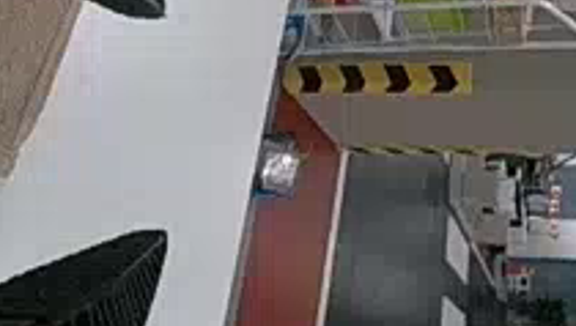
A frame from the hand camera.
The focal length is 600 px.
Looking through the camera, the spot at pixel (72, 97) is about 0.41 m away.
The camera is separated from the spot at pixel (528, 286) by 11.97 m.
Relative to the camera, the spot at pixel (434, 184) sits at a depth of 5.91 m.
